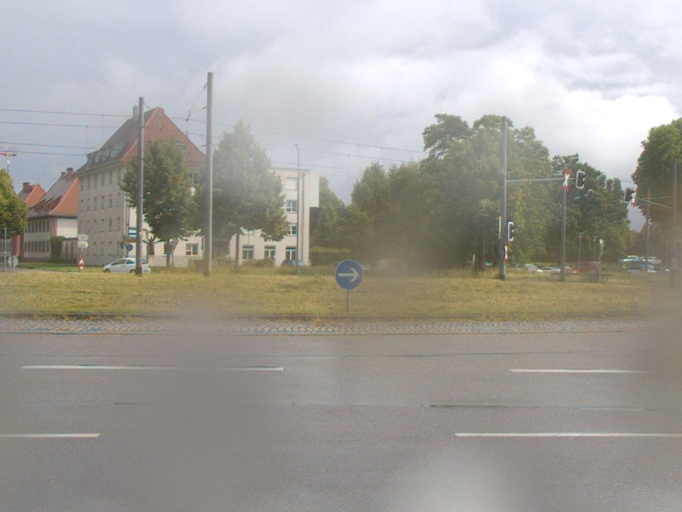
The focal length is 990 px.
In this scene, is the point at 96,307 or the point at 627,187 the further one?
the point at 627,187

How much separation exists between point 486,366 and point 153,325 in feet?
22.3

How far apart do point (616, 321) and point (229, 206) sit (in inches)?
2418

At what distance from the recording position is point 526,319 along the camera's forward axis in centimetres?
1990

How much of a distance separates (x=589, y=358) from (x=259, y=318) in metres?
7.10

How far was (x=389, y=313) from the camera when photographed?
19.6m

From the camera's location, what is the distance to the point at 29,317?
18.2m

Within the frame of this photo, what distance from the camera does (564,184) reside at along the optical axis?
2280 inches

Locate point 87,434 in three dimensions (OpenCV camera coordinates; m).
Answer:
(-2.07, 1.38, 8.13)

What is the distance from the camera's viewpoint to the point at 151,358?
13135mm

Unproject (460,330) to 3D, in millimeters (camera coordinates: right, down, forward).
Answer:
(2143, 1270, 17545)

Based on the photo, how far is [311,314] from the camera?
751 inches

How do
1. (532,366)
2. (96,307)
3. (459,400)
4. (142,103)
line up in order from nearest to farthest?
(459,400), (532,366), (96,307), (142,103)

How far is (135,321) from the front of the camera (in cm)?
1805

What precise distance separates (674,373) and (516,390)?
9.51ft

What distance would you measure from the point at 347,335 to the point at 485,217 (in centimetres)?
5996

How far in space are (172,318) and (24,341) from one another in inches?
146

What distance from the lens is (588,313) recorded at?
2124 cm

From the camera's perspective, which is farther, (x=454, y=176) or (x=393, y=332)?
(x=454, y=176)

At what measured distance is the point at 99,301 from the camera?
2120 cm

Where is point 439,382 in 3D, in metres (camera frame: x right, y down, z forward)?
(1.12, 1.37, 11.16)

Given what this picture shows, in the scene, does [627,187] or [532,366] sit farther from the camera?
[627,187]

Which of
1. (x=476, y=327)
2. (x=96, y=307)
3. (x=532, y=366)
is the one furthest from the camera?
(x=96, y=307)
